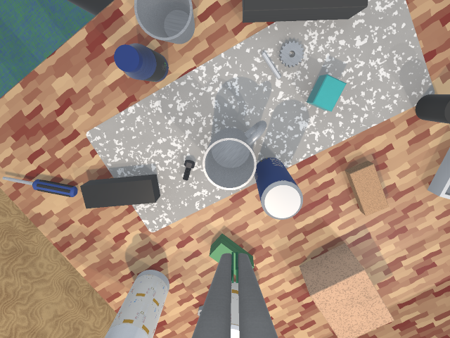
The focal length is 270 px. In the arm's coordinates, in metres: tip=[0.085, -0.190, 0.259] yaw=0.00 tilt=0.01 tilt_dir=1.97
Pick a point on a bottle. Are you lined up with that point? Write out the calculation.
Bottle: at (141, 63)
Where the gripper would land: (235, 149)
Gap right in the image ≈ -0.113 m
Gap up in the image ≈ 0.129 m
Image right, in the arm's axes = (cos(yaw), sin(yaw)) = (cos(0.00), sin(0.00)) = (1.000, 0.000)
Image up, in the arm's axes = (-sin(yaw), cos(yaw)) = (0.000, 1.000)
Move = gap right * image right + gap up * image up = -0.113 * (1.000, 0.000) + 0.129 * (0.000, 1.000) = (-0.113, 0.129) m
New position = tip + move = (0.085, -0.190) + (-0.113, 0.129) = (-0.028, -0.061) m
Distance to move = sqrt((-0.113)^2 + 0.129^2) = 0.171 m
Lined up (within 0.02 m)? 0.171 >= 0.02, so no
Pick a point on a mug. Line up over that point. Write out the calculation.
Mug: at (232, 157)
Where the gripper would land: (235, 149)
Gap right in the image ≈ -0.005 m
Gap up in the image ≈ -0.013 m
Image right, in the arm's axes = (cos(yaw), sin(yaw)) = (cos(0.00), sin(0.00)) = (1.000, 0.000)
Image up, in the arm's axes = (-sin(yaw), cos(yaw)) = (0.000, 1.000)
Move = gap right * image right + gap up * image up = -0.005 * (1.000, 0.000) + (-0.013) * (0.000, 1.000) = (-0.005, -0.013) m
New position = tip + move = (0.085, -0.190) + (-0.005, -0.013) = (0.080, -0.203) m
Distance to move = sqrt((-0.005)^2 + (-0.013)^2) = 0.014 m
Lined up before moving (within 0.02 m)? 0.014 < 0.02, so yes
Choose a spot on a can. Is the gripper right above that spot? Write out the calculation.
Can: at (277, 189)
Where the gripper would land: (235, 149)
Gap right in the image ≈ 0.052 m
Gap up in the image ≈ -0.024 m
Image right, in the arm's axes = (cos(yaw), sin(yaw)) = (cos(0.00), sin(0.00)) = (1.000, 0.000)
Image up, in the arm's axes = (-sin(yaw), cos(yaw)) = (0.000, 1.000)
Move = gap right * image right + gap up * image up = 0.052 * (1.000, 0.000) + (-0.024) * (0.000, 1.000) = (0.052, -0.024) m
New position = tip + move = (0.085, -0.190) + (0.052, -0.024) = (0.137, -0.214) m
Distance to move = sqrt(0.052^2 + (-0.024)^2) = 0.057 m
Lined up (within 0.02 m)? 0.057 >= 0.02, so no
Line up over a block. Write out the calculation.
Block: at (326, 92)
Where the gripper would land: (235, 149)
Gap right in the image ≈ 0.133 m
Gap up in the image ≈ 0.091 m
Image right, in the arm's axes = (cos(yaw), sin(yaw)) = (cos(0.00), sin(0.00)) = (1.000, 0.000)
Image up, in the arm's axes = (-sin(yaw), cos(yaw)) = (0.000, 1.000)
Move = gap right * image right + gap up * image up = 0.133 * (1.000, 0.000) + 0.091 * (0.000, 1.000) = (0.133, 0.091) m
New position = tip + move = (0.085, -0.190) + (0.133, 0.091) = (0.218, -0.099) m
Distance to move = sqrt(0.133^2 + 0.091^2) = 0.161 m
Lined up before moving (within 0.02 m)? 0.161 >= 0.02, so no
